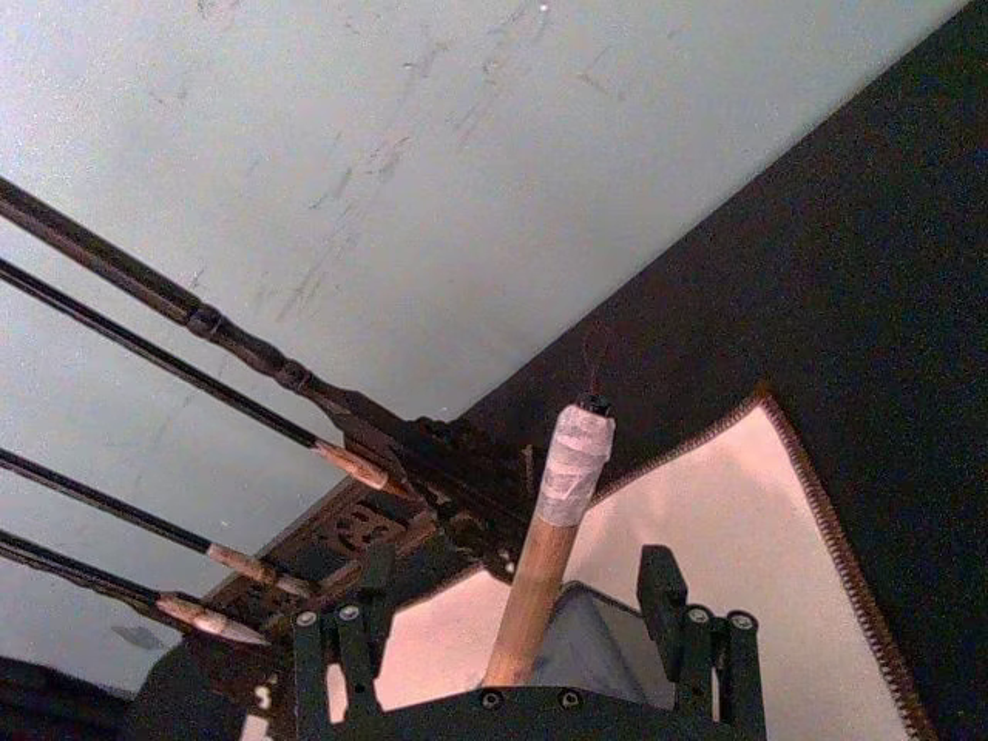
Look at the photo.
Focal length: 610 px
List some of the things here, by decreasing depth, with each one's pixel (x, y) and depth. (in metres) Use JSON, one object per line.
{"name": "white cloth mat", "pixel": [735, 516], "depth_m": 0.246}
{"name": "gray plastic object", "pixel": [596, 642], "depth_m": 0.207}

